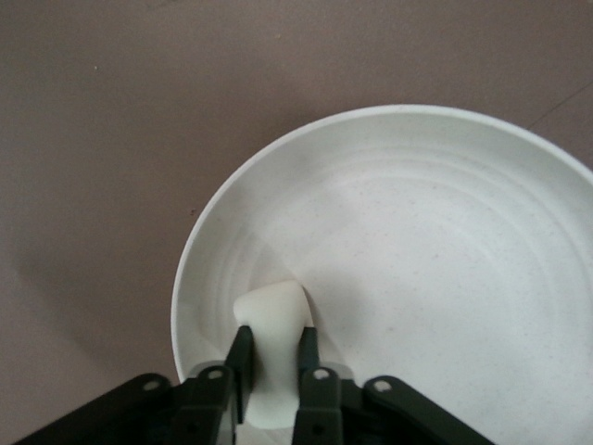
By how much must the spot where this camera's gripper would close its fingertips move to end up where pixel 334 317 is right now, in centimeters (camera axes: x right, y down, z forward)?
(2.7, -1.9, 0.6)

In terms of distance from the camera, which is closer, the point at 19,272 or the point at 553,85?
the point at 553,85

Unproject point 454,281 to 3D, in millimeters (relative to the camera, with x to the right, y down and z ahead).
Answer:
(68, 24, 157)

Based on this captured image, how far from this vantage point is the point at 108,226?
0.613ft

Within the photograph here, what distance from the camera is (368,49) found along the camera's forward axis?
0.497 ft

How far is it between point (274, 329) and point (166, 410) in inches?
2.10

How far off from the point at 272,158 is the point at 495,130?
83 mm

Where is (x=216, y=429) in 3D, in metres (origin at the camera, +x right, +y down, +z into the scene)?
(-0.021, 0.051, 0.089)

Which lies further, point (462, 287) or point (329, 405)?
point (462, 287)

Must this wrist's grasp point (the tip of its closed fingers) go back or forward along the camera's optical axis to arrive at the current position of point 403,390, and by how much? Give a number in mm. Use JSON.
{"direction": "back", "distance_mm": 55}

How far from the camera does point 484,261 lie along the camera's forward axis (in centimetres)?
15.4

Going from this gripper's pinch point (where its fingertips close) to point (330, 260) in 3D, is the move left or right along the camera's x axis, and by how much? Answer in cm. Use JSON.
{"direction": "right", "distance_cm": 2.5}

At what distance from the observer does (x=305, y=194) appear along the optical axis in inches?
6.28

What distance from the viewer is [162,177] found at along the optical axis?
17.8cm

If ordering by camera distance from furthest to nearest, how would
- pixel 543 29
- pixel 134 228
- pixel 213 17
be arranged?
pixel 134 228, pixel 213 17, pixel 543 29

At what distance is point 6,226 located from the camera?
0.20 m

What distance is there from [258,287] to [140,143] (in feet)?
0.30

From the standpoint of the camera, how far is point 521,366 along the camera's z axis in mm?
158

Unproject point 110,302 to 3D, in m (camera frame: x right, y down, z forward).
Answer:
(-0.103, 0.041, 0.194)

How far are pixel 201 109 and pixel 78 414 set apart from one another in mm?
129

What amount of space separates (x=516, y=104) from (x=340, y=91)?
7.2 centimetres

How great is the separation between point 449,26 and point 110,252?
0.631ft

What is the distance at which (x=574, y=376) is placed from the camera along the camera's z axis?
0.15m

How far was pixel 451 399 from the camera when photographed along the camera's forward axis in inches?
6.51

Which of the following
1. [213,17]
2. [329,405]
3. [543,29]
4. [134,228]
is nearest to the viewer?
[329,405]

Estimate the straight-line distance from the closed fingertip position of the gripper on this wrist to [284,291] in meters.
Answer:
0.03
